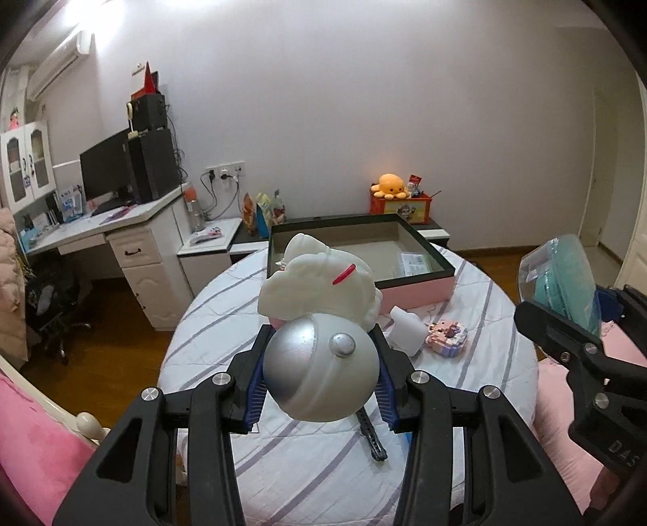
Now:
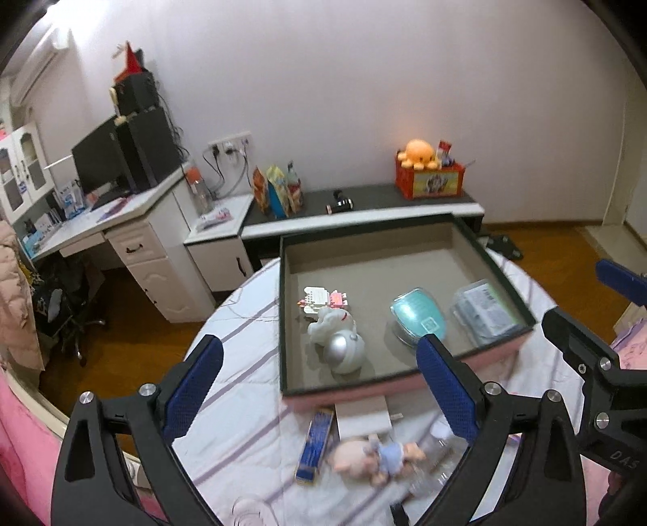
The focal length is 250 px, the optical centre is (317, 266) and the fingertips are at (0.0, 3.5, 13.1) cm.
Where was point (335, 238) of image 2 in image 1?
[309, 229]
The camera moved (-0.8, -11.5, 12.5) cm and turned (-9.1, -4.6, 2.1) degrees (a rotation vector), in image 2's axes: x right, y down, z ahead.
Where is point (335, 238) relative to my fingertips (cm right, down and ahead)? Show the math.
In image 1: (309, 229)
Lens distortion: small
Without the rotation = (309, 229) rotated by (9.1, 4.6, -2.1) degrees = (327, 187)
Parallax in y = 187 - 238 = -51 px
Pixels from centre = 187 - 266 = -79 px
Depth = (focal length * move down - pixels from centre * move ahead) / parallax = (250 * (-11.5) - (-79) * 12.5) / (-51) = (-2875 - (-987.5)) / (-51) = -1887.5 / (-51) = 37.0 cm
Right of the camera = (x - centre x) * depth / focal length = (335 - 317) * 37.0 / 250 = 2.7 cm
Down from the camera = (y - centre y) * depth / focal length = (238 - 266) * 37.0 / 250 = -4.1 cm
From the fingertips = (right, down, depth) - fingertips = (2.7, -4.1, 37.0) - (0.0, 3.5, 13.1) = (2.7, -7.6, 23.9) cm
Between the fingers? no
